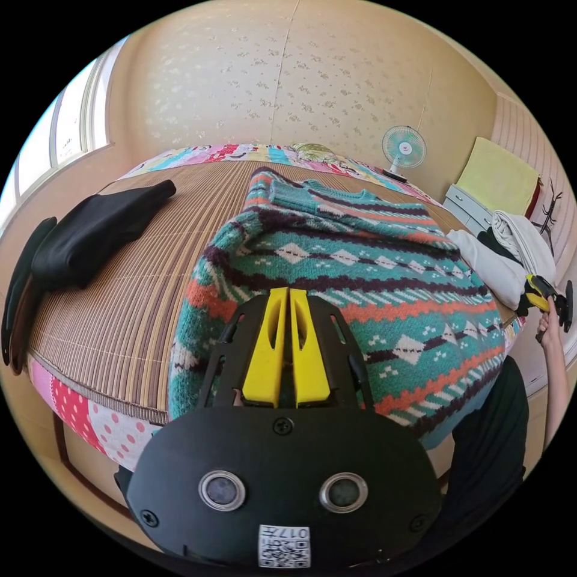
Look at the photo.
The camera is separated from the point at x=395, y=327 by 193 millimeters.
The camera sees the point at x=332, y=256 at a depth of 262 millimeters.
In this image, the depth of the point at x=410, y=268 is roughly 287 millimeters.
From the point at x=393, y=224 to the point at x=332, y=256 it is 236 millimeters.
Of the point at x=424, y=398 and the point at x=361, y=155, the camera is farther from the point at x=361, y=155.
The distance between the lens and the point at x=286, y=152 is 1092 millimeters.
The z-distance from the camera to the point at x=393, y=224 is 353 millimeters.
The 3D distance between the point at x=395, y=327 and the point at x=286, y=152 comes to 1504 millimeters.
